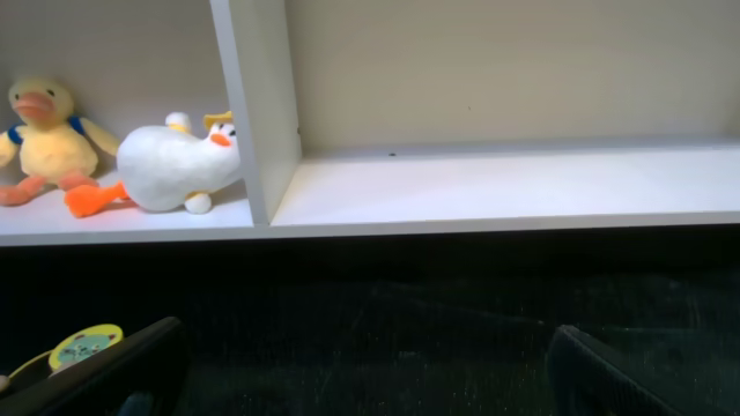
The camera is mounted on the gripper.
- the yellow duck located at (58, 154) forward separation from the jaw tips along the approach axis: 28.6 centimeters
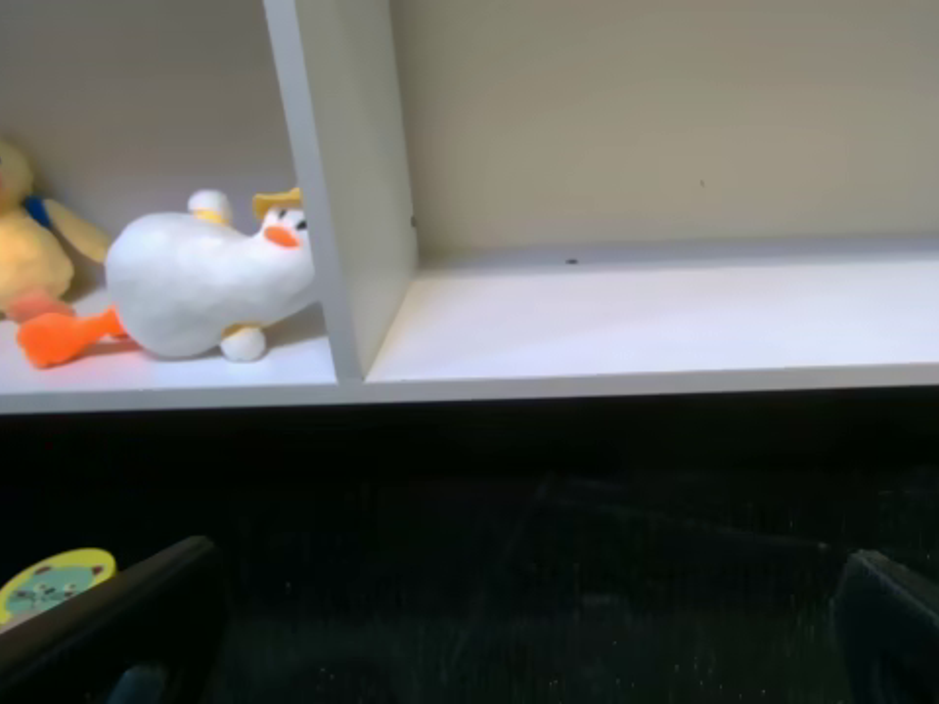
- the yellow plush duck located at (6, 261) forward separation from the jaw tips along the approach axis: 28.6 centimeters
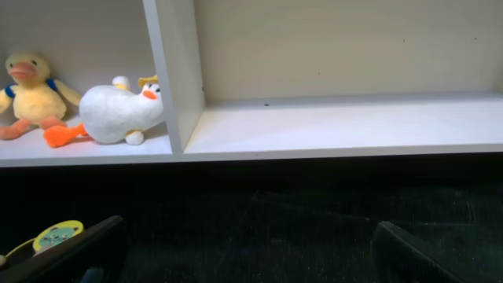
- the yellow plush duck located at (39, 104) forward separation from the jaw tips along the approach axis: 28.6 centimeters
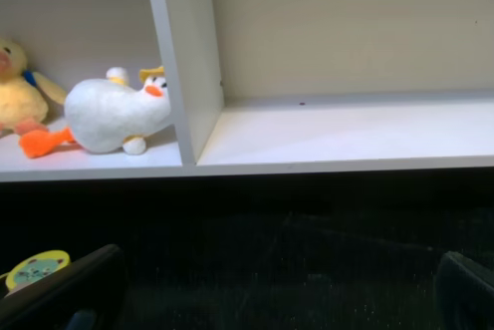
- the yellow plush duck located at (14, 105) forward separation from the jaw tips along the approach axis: 28.5 centimeters
